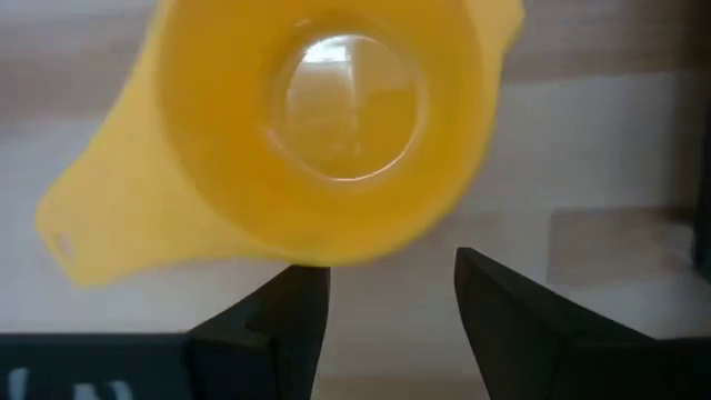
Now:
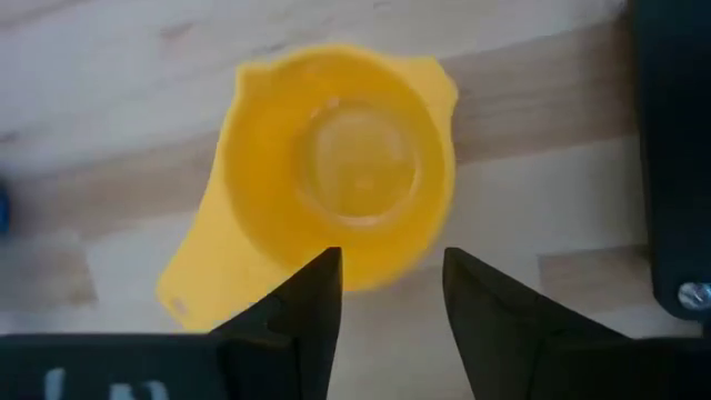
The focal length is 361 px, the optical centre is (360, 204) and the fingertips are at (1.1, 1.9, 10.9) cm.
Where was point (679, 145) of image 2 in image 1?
out of view
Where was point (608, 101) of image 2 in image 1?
[660, 24]
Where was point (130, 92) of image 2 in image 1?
out of view
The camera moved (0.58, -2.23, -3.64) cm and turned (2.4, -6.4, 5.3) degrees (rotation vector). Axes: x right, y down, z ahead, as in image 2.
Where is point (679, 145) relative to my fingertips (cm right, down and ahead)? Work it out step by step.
Match in image 1: out of view, so can't triangulate
Depth by eye ≈ 12.1 cm
Right of the camera = (x - centre x) × depth / focal length = (679 - 360) × 12.1 / 361 = 10.7 cm
Down from the camera = (y - centre y) × depth / focal length = (145 - 204) × 12.1 / 361 = -2.0 cm
Offset = (right, down, depth) - fingertips = (10.7, -2.0, 12.1) - (1.1, 1.9, 10.9) = (9.6, -3.9, 1.2) cm
Would closing now pinch that exact spot? no
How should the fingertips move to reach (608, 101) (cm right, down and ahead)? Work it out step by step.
Match in image 1: (660, 24)
Lens distortion: small
Without the rotation = (660, 24) rotated by (-2.4, 6.4, -5.3) degrees = (707, -6)
Shift in y = -6 - 101 = -107 px
Pixels from centre = -6 - 204 = -210 px
Depth = (focal length × move down - pixels from centre × move ahead) / shift = (361 × (-2.23) - (-210) × (-3.64)) / (-107) = (-805.03 - 764.4) / (-107) = -1569.43 / (-107) = 14.7 cm
Right of the camera = (x - centre x) × depth / focal length = (608 - 360) × 14.7 / 361 = 10.1 cm
Down from the camera = (y - centre y) × depth / focal length = (101 - 204) × 14.7 / 361 = -4.2 cm
Offset = (right, down, depth) - fingertips = (10.1, -4.2, 14.7) - (1.1, 1.9, 10.9) = (9.0, -6.1, 3.8) cm
Would closing now pinch that exact spot? no
